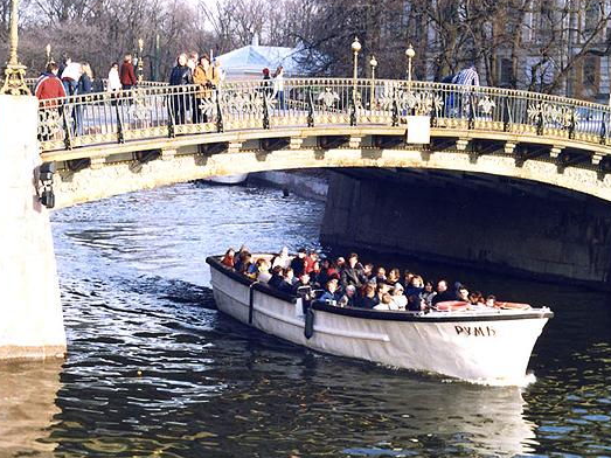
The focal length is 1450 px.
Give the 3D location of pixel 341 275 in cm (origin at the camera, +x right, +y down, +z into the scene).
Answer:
(74, 94, 2970)

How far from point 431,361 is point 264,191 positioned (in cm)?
4007

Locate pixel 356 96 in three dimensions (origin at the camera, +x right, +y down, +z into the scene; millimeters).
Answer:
(1049, -2705, 29576)

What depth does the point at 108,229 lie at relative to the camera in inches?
1860

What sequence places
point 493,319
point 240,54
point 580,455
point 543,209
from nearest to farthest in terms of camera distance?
point 580,455 → point 493,319 → point 543,209 → point 240,54

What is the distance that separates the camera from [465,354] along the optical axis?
24.9m

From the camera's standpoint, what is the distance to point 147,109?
25820 mm

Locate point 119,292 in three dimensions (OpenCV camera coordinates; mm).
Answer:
(-4278, 1466, 33407)

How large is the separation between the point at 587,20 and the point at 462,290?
35124 mm

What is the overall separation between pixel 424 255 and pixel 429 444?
20.6 m

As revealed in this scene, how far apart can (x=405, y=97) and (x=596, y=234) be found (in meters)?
8.66

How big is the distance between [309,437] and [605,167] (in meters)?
16.5

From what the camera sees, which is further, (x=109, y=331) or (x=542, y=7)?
(x=542, y=7)

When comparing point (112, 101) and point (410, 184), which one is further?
point (410, 184)

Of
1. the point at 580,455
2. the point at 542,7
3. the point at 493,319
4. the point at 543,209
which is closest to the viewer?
the point at 580,455

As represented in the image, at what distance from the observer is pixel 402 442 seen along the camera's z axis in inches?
825

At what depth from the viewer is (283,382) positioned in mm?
24708

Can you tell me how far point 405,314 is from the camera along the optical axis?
25205 mm

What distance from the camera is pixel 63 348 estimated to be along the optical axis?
81.1 ft

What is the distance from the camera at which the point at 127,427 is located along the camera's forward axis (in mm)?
21314

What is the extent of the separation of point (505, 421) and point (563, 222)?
15742 mm

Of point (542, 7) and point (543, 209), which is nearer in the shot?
point (543, 209)

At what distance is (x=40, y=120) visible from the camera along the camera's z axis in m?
24.3
